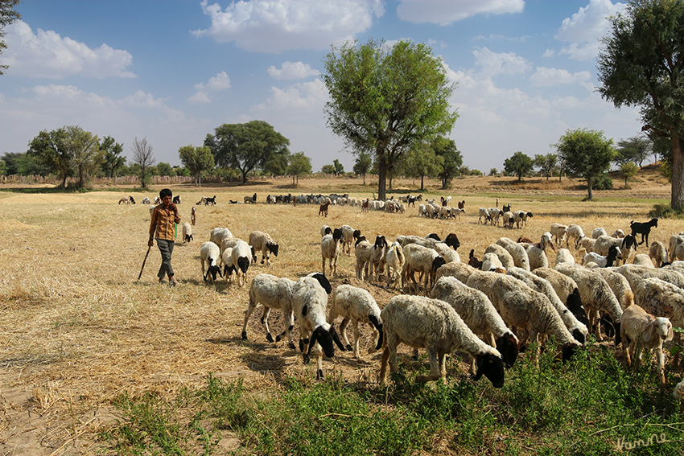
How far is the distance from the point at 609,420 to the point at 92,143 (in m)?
65.2

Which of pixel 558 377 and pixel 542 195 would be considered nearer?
pixel 558 377

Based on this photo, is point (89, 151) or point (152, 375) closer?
point (152, 375)

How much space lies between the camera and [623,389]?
4.96 m

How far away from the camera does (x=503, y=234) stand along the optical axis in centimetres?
2017

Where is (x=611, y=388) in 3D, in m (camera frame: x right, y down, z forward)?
(3.35, 2.00, 4.82)

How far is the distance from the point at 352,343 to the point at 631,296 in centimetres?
554

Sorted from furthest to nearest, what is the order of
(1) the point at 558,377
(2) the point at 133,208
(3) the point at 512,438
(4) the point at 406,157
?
(4) the point at 406,157 → (2) the point at 133,208 → (1) the point at 558,377 → (3) the point at 512,438

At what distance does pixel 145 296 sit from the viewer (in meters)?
8.82

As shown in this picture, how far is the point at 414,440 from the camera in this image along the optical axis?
4125mm

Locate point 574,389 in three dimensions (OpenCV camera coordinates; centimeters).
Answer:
(294, 204, 491)

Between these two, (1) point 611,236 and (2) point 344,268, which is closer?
(2) point 344,268

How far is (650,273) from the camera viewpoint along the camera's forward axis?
8.26 m

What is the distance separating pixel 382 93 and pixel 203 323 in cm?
3441

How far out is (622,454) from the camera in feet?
12.6

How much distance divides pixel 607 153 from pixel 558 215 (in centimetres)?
2752

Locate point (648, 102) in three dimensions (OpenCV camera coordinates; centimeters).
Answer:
(2239, -918, 2841)

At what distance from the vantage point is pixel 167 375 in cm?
544

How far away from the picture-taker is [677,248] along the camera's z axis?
1304 cm

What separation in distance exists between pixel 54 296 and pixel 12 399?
4.25m

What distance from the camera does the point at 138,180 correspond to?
78625 millimetres

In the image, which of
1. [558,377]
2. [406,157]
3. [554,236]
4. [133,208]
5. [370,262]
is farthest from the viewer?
[406,157]

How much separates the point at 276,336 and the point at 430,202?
32715 millimetres
